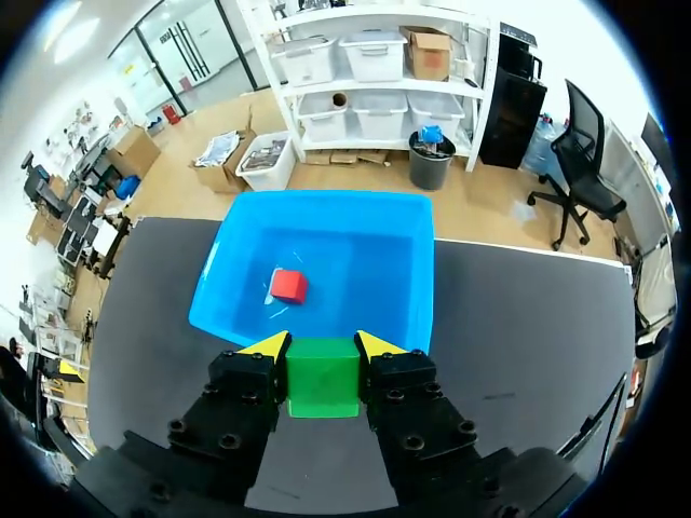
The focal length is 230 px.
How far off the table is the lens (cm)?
24.2 cm
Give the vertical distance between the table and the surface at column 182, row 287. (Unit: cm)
0.0 cm
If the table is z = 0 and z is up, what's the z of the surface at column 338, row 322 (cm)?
0.0 cm
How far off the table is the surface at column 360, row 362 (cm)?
14.1 cm
